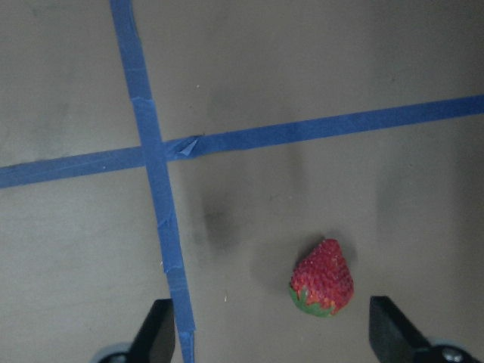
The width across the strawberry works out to 1.3 in.
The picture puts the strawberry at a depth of 6.8 in.
